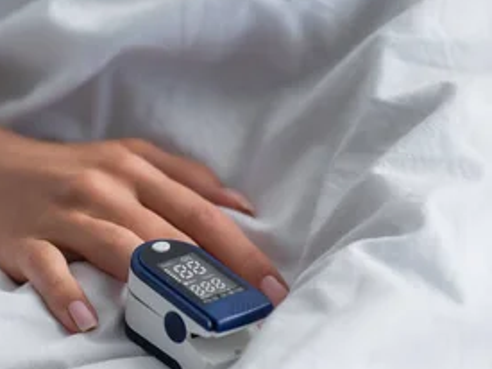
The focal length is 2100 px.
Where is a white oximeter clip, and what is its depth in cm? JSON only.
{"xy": [190, 308], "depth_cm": 67.3}
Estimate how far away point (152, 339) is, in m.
0.690
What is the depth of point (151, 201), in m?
0.765
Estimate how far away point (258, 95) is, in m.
0.793
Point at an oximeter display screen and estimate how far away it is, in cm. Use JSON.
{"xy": [199, 278], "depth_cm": 69.2}
